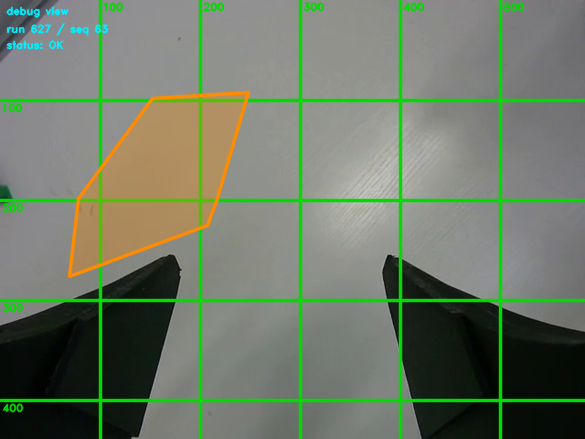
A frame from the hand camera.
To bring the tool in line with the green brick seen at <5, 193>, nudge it left.
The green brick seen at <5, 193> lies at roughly 42.1 cm from the camera.
